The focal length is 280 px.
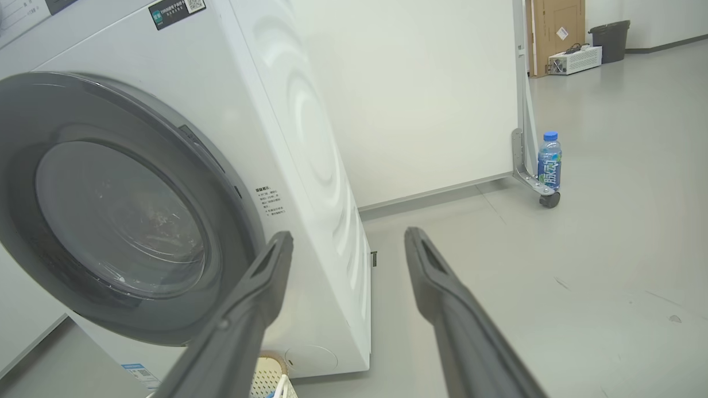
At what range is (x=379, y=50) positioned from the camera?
0.882 meters

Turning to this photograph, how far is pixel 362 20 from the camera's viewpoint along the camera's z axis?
845mm

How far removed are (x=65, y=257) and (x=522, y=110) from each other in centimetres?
125.9

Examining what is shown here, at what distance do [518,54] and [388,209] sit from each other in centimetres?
69.9

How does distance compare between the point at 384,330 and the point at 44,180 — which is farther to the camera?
the point at 384,330

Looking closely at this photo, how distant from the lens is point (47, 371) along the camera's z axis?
0.894 m

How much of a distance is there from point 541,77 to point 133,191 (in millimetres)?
3119

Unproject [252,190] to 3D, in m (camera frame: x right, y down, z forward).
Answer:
(-0.143, -0.011, 0.397)

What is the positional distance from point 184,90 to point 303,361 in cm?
52.7

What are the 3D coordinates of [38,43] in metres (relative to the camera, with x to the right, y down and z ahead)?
(-0.396, -0.197, 0.327)

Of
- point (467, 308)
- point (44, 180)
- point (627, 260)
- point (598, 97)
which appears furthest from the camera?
point (598, 97)

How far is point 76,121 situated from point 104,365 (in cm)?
90.8

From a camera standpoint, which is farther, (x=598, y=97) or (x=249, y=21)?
(x=598, y=97)

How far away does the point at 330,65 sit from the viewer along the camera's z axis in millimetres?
898

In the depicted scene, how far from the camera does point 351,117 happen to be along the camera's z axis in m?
0.971

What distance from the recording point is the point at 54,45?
1.069 ft

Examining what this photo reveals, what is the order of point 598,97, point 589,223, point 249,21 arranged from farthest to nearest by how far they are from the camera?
point 598,97
point 589,223
point 249,21

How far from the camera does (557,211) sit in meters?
0.892

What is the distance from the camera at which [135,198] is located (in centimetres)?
46.9

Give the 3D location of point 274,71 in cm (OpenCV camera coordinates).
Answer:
(-11.6, -18.4, 40.9)

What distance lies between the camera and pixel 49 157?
0.407 meters

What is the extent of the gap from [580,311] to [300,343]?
0.585 m

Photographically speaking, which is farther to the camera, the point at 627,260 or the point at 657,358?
the point at 627,260
